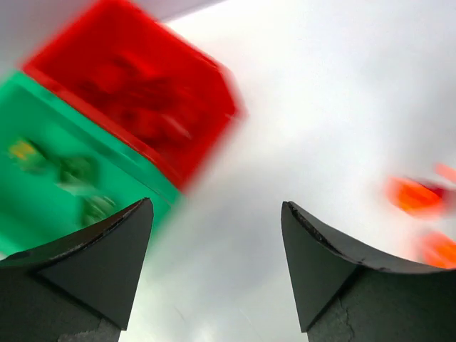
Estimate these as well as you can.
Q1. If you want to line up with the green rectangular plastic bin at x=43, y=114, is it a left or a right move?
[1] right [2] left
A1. 2

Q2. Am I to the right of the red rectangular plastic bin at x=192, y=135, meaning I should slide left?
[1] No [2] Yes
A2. 2

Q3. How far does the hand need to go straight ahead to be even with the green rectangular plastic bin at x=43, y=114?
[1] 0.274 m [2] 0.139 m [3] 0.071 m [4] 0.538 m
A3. 2

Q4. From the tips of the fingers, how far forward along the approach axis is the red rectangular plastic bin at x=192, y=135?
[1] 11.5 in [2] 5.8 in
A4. 2

